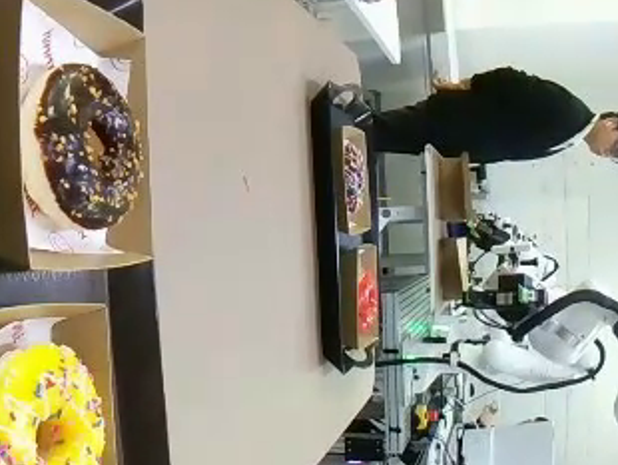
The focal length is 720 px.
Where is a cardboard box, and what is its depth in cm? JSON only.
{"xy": [353, 222], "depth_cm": 96.8}
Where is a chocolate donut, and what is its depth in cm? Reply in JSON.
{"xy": [78, 144], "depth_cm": 35.4}
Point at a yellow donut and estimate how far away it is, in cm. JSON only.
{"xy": [30, 434], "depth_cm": 32.4}
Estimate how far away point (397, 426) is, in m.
2.744
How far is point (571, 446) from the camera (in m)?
4.132
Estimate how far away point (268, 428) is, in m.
0.760
